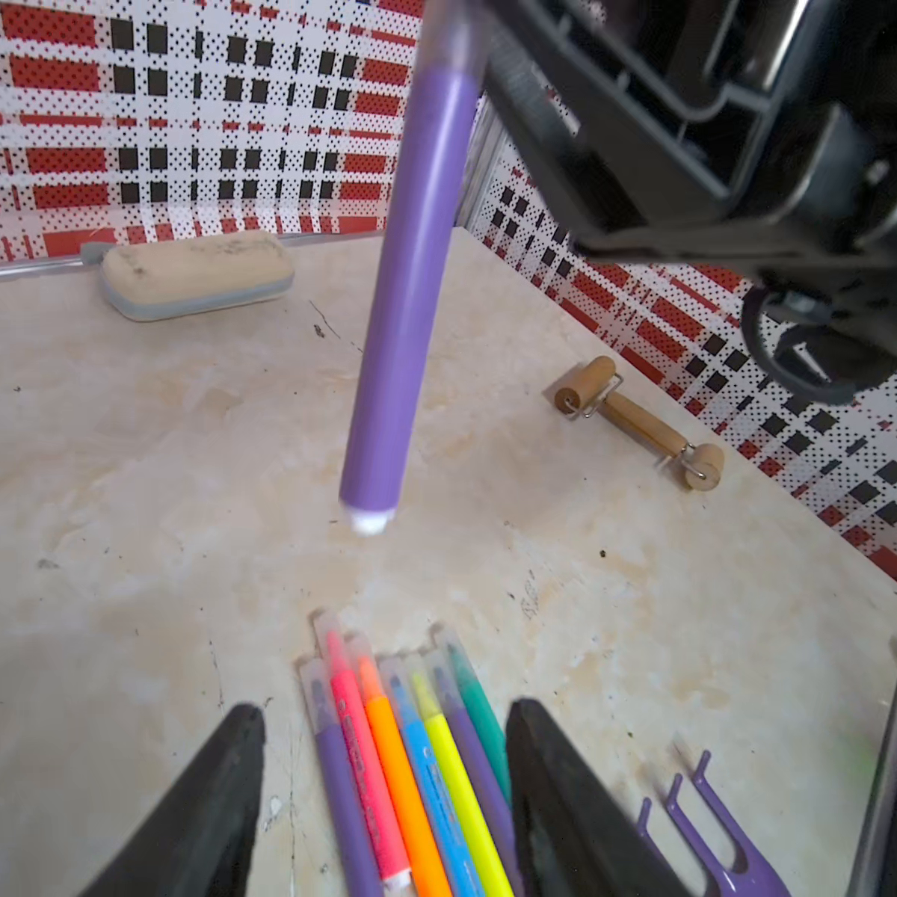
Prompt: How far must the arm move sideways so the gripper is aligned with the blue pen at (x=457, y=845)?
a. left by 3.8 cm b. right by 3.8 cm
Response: b

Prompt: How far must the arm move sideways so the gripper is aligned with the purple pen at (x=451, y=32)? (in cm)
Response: Right by 1.4 cm

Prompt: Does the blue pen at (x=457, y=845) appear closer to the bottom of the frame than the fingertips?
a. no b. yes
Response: b

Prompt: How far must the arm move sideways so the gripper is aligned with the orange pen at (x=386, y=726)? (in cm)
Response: Right by 0.3 cm

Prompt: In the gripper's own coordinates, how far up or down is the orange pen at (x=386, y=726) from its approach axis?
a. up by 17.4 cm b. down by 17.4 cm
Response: b

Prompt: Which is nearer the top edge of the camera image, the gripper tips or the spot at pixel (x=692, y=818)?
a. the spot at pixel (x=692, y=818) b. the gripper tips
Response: b

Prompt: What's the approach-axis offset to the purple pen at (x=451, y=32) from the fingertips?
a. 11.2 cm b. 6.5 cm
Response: b

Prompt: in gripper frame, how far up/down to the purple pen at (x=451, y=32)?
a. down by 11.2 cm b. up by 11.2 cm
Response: b

